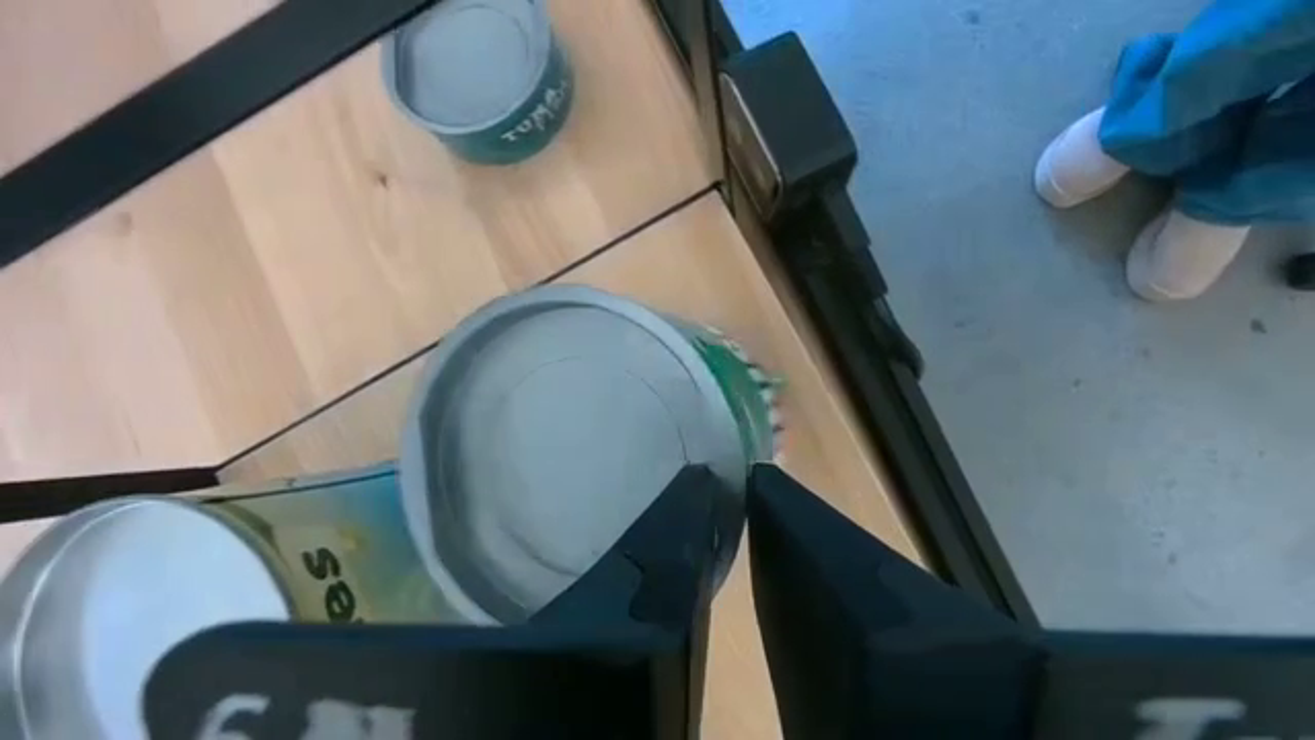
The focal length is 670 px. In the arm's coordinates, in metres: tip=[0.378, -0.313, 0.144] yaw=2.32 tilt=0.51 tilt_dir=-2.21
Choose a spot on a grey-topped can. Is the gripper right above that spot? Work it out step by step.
Grey-topped can: at (566, 442)
Where the gripper would land: (730, 484)
Error right in the image ≈ -0.028 m
Error up in the image ≈ 0.008 m
Image right, in the arm's axes = (cos(yaw), sin(yaw)) = (cos(2.32), sin(2.32)) = (-0.681, 0.732)
Image up, in the arm's axes = (-sin(yaw), cos(yaw)) = (-0.732, -0.681)
Move = error right × image right + error up × image up = -0.028 × (-0.681, 0.732) + 0.008 × (-0.732, -0.681) = (0.013, -0.026) m
Goal = tip + move = (0.378, -0.313) + (0.013, -0.026) = (0.391, -0.339) m
Length of the move = √(0.013² + (-0.026)²) = 0.029 m
Lined up (within 0.02 m)? 0.029 ≥ 0.02, so no
